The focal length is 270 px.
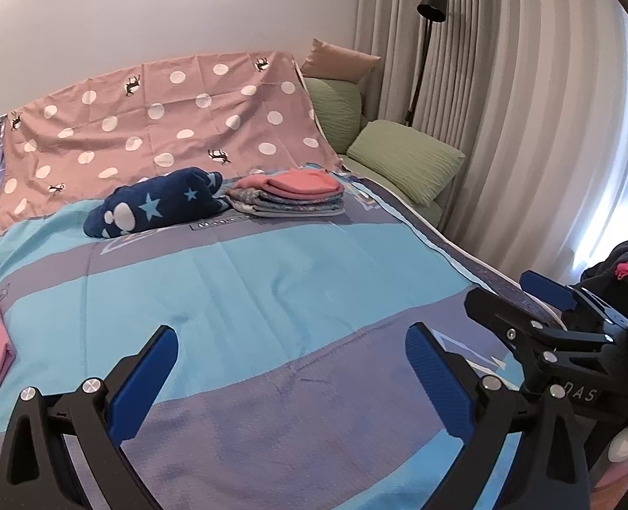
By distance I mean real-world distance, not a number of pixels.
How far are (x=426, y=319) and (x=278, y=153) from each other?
31.43 inches

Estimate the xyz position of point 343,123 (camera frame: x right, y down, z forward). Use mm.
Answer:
(153, -652, 1246)

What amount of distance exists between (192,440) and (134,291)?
0.238 m

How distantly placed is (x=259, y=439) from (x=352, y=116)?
1399 millimetres

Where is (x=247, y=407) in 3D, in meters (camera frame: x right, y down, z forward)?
(-0.070, 0.169, 0.261)

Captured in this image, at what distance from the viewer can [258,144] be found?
957 mm

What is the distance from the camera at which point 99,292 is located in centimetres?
32.5

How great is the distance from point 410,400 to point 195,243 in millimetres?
418

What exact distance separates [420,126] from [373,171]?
361 millimetres

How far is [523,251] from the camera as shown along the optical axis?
89.5 centimetres

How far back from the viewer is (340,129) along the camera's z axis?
4.090 ft

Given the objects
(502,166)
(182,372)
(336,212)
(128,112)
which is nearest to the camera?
(182,372)

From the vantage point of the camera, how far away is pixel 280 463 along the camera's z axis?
0.219 metres

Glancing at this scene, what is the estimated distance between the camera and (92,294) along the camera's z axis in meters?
0.317

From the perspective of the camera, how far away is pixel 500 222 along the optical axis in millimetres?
967

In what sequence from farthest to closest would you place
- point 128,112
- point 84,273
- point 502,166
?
1. point 502,166
2. point 128,112
3. point 84,273

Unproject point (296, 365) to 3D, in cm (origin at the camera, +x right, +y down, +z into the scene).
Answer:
(-2.0, 13.4, 31.4)

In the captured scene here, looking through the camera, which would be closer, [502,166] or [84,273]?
[84,273]

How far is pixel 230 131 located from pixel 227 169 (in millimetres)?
212

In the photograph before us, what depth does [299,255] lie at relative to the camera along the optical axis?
47.9 cm

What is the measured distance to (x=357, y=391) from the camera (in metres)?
0.298

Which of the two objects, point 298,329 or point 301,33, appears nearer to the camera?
point 298,329

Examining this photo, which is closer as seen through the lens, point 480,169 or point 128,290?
point 128,290
